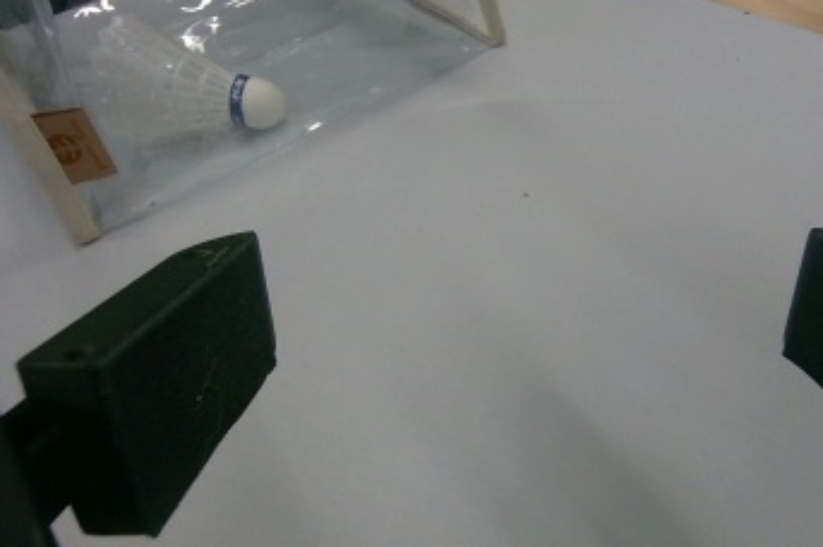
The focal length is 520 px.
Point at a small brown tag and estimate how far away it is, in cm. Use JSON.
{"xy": [75, 145], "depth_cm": 21.5}
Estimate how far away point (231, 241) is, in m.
0.08
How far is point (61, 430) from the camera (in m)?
0.06
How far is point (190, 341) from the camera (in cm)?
6.8
